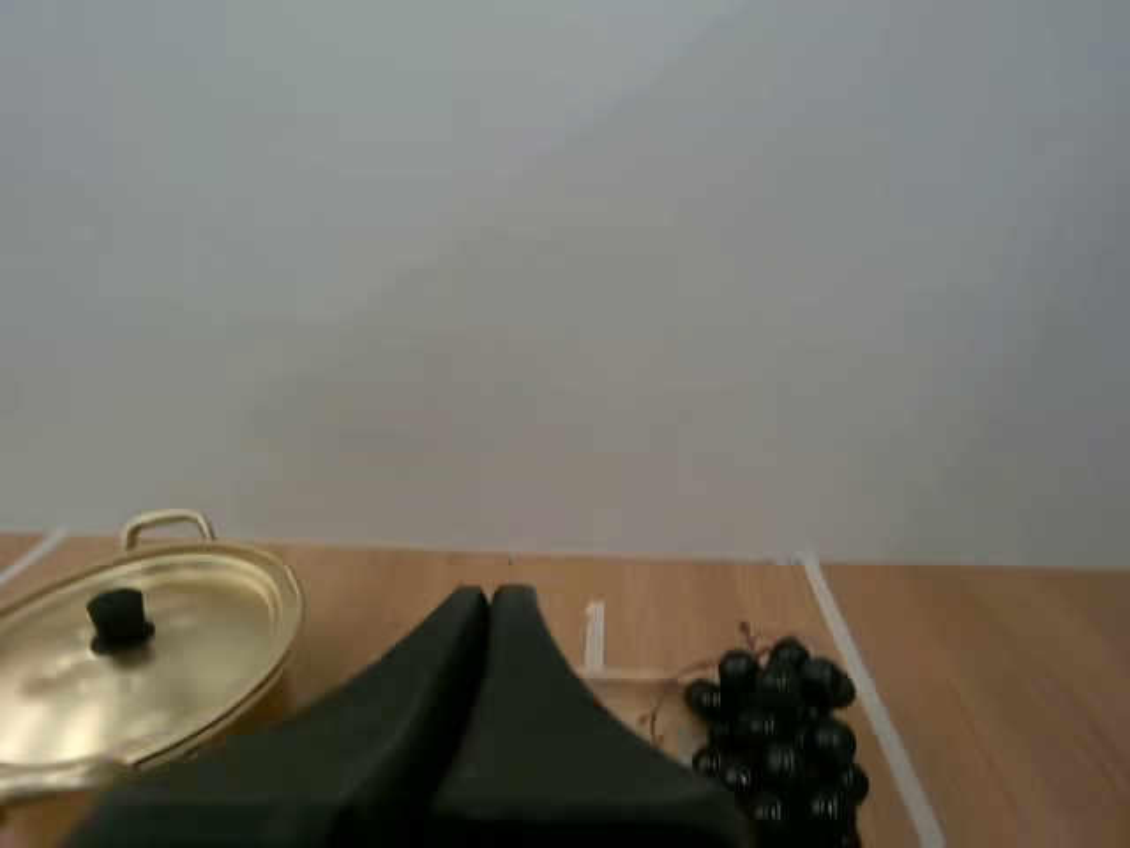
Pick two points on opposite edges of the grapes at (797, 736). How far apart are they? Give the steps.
Physical size ≈ 7.2 cm
Edges: (700, 747), (852, 730)
Apparent size = √((852 - 700)² + (747 - 730)²) = 153 px
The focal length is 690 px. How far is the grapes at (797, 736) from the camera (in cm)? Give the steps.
Distance = focal length · physical size / apparent size = 690 · 7.2 / 153 = 32.5 cm
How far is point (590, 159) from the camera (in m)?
0.417
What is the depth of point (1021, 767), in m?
0.358
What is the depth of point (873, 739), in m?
0.376
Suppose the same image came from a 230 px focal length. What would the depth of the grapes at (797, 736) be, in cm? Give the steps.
Distance = focal length · physical size / apparent size = 230 · 7.2 / 153 = 10.8 cm
